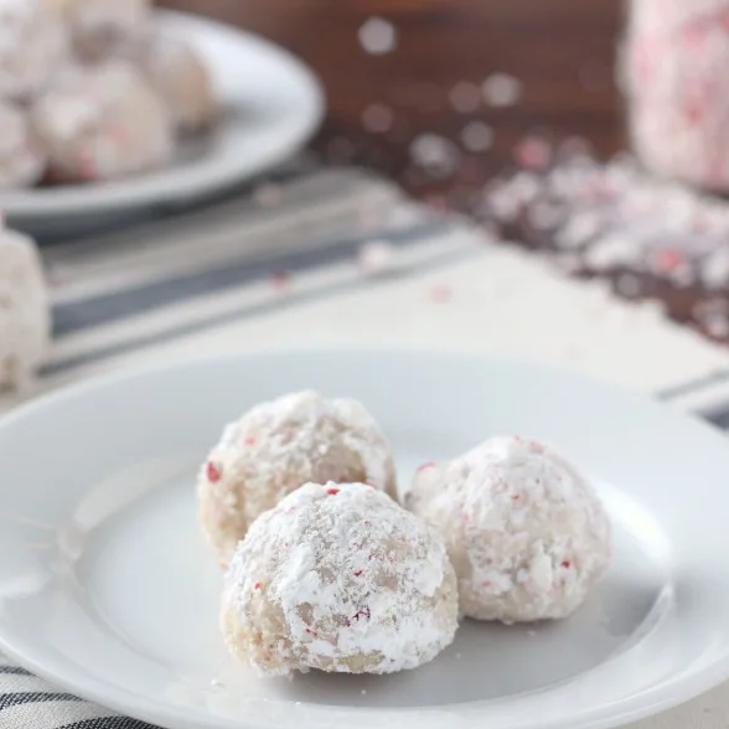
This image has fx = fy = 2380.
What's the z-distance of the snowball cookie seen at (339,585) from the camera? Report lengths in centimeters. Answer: About 41.3 cm.
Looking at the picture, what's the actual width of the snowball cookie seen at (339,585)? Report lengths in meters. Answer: About 0.040 m.
